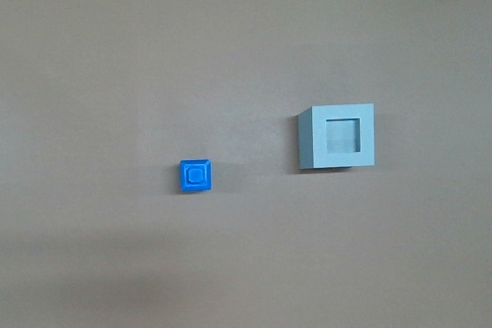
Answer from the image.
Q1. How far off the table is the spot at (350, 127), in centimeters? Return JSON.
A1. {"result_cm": 7.0}

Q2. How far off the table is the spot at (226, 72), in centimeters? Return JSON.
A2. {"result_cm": 0.0}

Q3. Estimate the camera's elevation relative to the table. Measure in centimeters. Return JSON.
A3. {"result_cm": 64.5}

